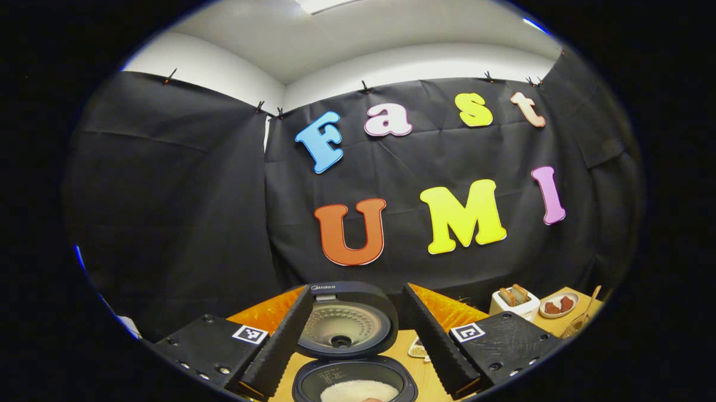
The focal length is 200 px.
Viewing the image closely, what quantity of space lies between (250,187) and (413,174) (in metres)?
0.781

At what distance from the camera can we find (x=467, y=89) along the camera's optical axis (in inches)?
30.29

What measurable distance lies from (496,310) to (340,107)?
1.312 metres

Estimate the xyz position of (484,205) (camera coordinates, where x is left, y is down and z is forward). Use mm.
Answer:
(-523, 22, 666)

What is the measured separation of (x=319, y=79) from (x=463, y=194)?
1.714 metres

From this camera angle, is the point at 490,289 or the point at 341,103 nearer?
the point at 490,289

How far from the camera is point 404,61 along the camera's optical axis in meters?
1.077

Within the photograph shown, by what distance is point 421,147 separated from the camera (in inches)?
31.44

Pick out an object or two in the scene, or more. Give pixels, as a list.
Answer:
- rice cooker (353, 374)

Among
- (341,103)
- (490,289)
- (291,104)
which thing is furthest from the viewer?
(291,104)

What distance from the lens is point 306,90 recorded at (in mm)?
1423

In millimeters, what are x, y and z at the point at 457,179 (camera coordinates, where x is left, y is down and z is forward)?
(-422, -105, 729)

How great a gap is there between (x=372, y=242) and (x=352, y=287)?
0.530 m

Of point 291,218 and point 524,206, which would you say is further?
point 291,218

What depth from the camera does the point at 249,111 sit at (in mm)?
921

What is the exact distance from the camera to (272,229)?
2.936ft

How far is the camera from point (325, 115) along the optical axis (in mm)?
994

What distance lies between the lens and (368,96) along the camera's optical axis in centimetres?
94.5
